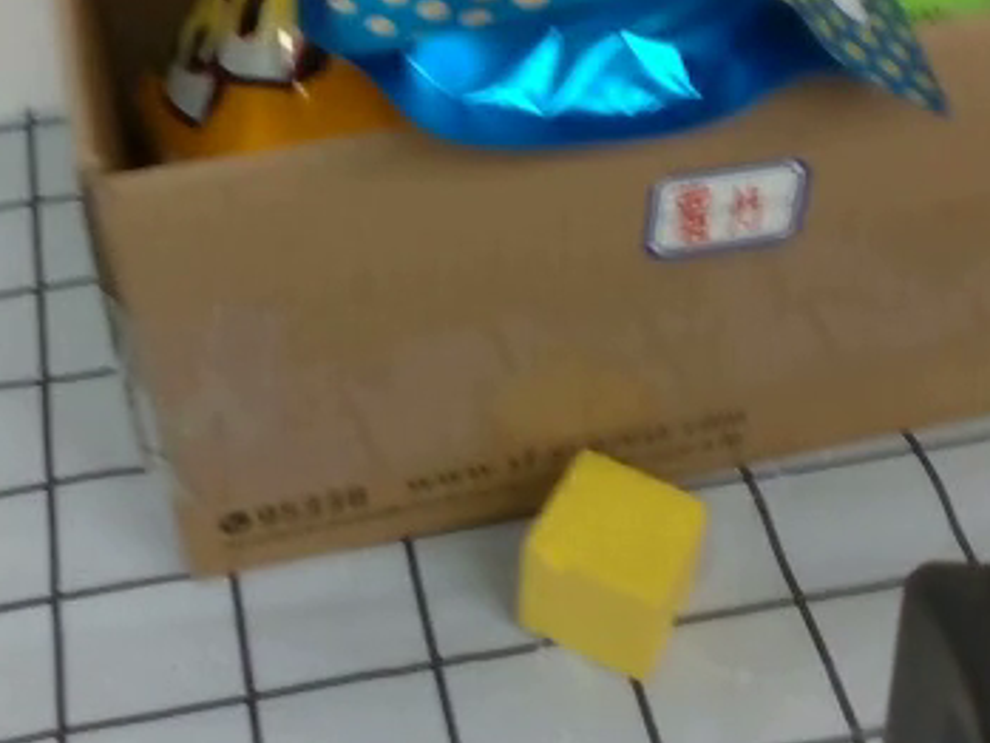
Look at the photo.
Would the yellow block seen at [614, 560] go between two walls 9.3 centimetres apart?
Yes
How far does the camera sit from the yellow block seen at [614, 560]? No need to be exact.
43 centimetres
